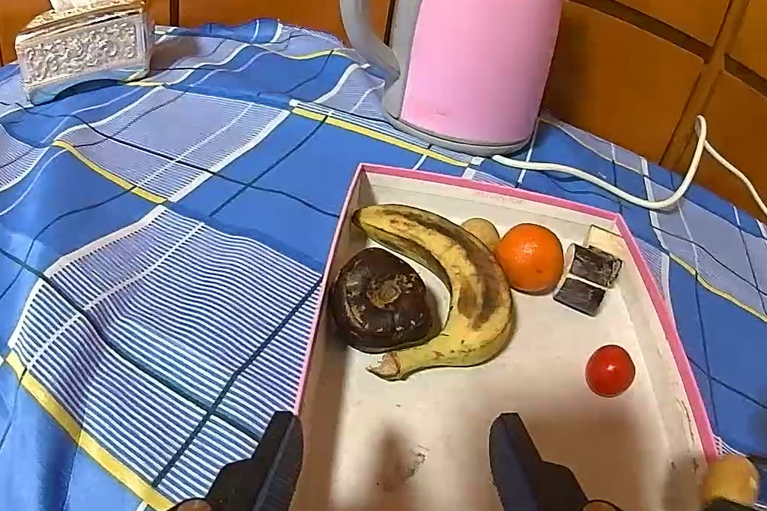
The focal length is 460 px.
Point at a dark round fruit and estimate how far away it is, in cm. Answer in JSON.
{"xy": [382, 299], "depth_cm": 21.1}
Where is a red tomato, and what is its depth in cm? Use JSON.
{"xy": [609, 371], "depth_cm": 20.7}
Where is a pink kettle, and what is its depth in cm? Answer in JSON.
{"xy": [471, 10], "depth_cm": 28.7}
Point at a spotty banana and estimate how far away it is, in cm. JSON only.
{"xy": [458, 288], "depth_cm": 23.1}
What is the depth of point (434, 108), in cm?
34.8
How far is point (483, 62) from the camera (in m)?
0.315
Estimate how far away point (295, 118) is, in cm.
37.5
